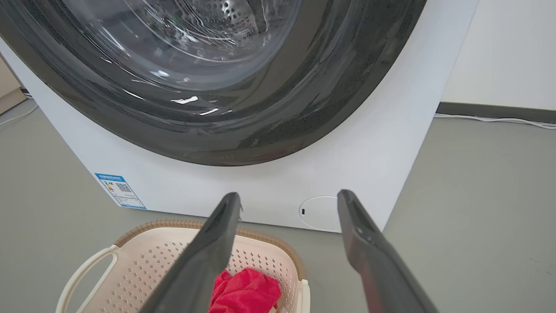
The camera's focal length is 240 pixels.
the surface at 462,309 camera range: 39 cm
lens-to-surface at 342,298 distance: 42 cm
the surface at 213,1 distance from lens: 29 cm
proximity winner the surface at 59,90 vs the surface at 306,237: the surface at 59,90
